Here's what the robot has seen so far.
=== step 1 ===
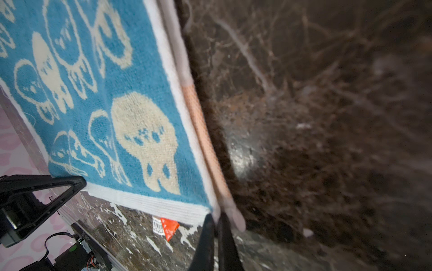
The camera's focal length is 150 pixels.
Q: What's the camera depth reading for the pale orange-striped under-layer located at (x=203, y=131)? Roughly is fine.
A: 3 inches
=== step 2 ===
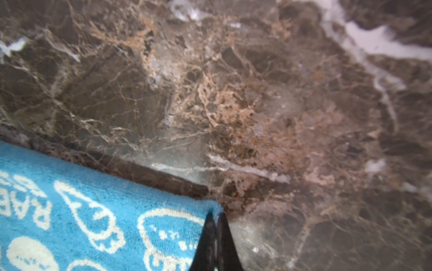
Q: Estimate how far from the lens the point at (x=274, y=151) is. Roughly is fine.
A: 3 inches
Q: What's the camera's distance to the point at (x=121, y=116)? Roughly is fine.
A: 4 inches
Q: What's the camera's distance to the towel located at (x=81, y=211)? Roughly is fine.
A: 4 inches
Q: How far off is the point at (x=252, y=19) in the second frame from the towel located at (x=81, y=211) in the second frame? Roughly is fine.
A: 6 inches
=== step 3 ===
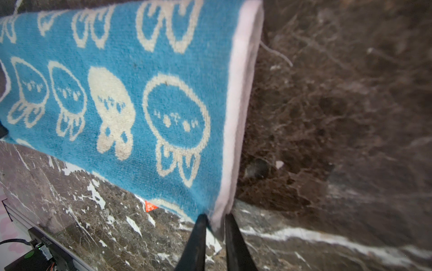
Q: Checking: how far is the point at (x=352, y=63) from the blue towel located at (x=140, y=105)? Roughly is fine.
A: 4 inches
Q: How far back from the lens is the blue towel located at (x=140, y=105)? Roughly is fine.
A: 4 inches
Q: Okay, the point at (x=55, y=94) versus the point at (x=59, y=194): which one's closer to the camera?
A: the point at (x=55, y=94)
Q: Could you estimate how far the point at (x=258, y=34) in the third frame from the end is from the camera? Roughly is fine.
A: 2 inches
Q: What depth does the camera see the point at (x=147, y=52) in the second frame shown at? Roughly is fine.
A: 3 inches
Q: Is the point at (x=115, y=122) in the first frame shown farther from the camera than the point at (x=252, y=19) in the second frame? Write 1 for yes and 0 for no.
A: 1
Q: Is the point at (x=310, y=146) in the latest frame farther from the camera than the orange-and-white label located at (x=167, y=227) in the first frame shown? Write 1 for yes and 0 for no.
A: 0
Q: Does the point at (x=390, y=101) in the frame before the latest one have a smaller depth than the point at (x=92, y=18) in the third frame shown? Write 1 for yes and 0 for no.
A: 1
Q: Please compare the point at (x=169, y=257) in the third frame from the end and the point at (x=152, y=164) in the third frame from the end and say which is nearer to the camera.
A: the point at (x=152, y=164) in the third frame from the end
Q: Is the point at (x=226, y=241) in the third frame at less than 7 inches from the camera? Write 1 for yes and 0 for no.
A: 1
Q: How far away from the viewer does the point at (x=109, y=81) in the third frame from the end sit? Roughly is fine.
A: 4 inches
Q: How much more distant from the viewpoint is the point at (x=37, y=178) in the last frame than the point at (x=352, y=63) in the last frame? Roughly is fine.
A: 9 inches
